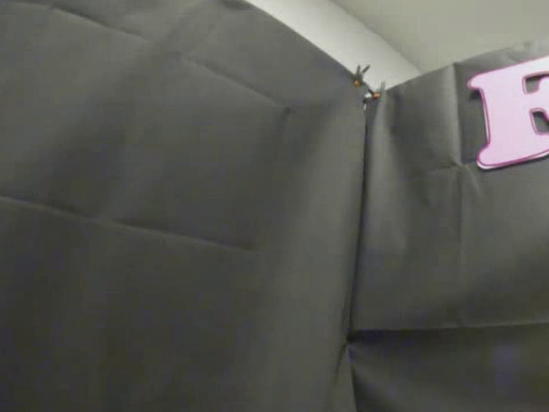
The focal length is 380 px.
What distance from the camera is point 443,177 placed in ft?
2.672

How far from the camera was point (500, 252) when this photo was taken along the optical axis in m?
0.605

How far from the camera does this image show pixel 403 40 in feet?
8.160

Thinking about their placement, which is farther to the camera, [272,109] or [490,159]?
[272,109]

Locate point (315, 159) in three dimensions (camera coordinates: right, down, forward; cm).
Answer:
(10.6, -14.2, 98.9)

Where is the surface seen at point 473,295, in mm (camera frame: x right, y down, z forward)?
(382, 195, 616)

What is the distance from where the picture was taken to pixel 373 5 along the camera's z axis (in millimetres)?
2231

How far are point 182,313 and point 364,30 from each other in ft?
8.477

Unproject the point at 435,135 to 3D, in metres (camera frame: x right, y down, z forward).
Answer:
(0.412, -0.228, 0.903)

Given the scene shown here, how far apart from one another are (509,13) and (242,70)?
6.739 ft

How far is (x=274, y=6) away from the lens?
1875 mm

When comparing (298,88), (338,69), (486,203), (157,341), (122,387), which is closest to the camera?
(122,387)

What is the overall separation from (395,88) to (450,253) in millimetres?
733

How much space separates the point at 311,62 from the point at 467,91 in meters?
0.487

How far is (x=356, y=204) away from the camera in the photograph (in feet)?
3.416

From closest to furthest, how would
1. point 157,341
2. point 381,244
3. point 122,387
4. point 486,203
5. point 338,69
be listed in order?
point 122,387, point 157,341, point 486,203, point 381,244, point 338,69

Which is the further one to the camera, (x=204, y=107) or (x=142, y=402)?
(x=204, y=107)

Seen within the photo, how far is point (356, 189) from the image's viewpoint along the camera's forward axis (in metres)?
1.064

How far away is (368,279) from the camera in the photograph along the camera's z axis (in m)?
0.866

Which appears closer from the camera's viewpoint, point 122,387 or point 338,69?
point 122,387

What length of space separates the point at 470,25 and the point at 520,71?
71.06 inches

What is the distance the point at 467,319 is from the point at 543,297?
164 mm

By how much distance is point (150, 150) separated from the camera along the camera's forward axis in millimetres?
678
